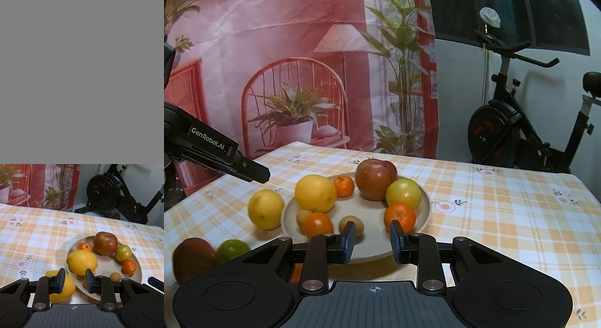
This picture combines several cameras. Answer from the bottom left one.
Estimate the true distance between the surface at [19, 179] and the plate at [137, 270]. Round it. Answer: 26 in
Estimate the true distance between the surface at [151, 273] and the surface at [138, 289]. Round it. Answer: 11 in
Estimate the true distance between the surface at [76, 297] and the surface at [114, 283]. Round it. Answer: 6 in
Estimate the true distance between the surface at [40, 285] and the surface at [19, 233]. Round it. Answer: 11 in
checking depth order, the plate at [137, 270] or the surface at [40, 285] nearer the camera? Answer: the surface at [40, 285]
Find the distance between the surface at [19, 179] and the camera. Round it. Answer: 19 in
